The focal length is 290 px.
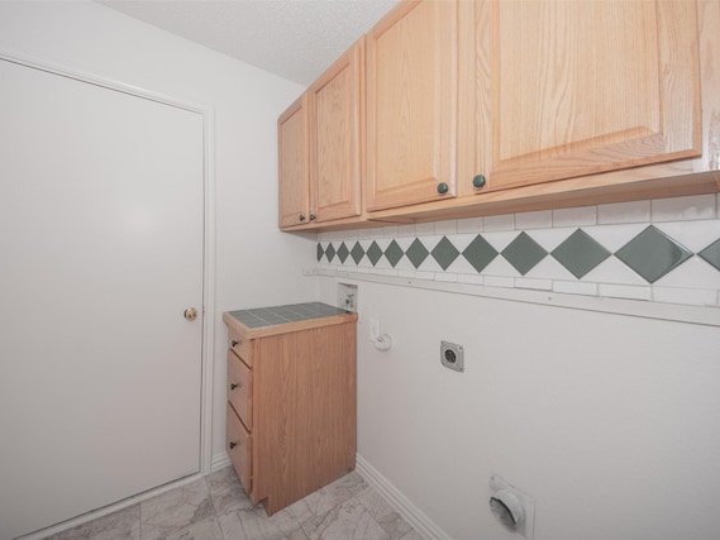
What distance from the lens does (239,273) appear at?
5.67ft

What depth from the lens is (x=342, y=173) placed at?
1.30m

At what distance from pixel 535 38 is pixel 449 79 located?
23 cm

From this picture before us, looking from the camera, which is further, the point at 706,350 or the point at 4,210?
the point at 4,210

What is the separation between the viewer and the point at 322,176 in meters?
1.43

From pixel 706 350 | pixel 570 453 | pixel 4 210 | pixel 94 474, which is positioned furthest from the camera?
pixel 94 474

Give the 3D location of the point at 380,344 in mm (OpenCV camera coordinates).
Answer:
(94, 380, 1474)

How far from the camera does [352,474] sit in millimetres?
1633

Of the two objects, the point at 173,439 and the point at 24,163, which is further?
the point at 173,439

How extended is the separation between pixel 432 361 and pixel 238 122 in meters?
1.72

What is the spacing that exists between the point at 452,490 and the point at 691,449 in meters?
0.79

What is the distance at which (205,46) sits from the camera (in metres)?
1.58

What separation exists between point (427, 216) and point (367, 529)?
1418mm

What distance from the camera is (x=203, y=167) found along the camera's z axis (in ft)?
5.17

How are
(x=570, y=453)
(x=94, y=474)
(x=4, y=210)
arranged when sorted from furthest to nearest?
(x=94, y=474) → (x=4, y=210) → (x=570, y=453)

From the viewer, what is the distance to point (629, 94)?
0.60 meters

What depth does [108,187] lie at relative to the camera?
4.34 feet

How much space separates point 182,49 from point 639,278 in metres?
2.21

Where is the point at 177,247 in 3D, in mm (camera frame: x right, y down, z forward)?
(-996, -124, 1512)

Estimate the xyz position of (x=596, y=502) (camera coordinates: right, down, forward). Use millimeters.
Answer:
(663, 658, 850)

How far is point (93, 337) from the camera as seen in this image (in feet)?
4.26

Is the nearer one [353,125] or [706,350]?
[706,350]

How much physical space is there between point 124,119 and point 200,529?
77.3 inches
